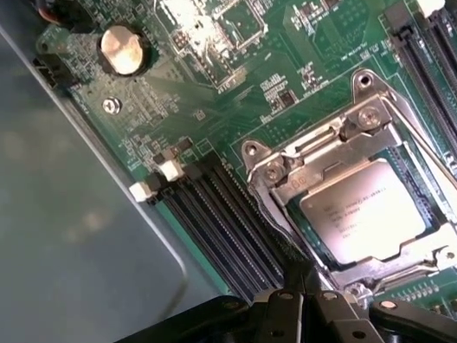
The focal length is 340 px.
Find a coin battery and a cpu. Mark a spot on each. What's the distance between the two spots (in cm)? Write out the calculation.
Coin battery: at (122, 48), depth ≈ 14.4 cm
Cpu: at (370, 210), depth ≈ 14.3 cm
Gap across the image ≈ 12.6 cm
Depth gap = 14.4 − 14.3 = 0.1 cm
Straight-line distance = √(gap across the image² + depth gap²) = √(12.6² + 0.1²) = 12.6 cm
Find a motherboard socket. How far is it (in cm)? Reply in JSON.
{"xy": [344, 149], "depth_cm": 13.7}
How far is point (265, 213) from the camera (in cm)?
16.2
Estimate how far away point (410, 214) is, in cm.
14.1
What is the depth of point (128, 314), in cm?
13.8
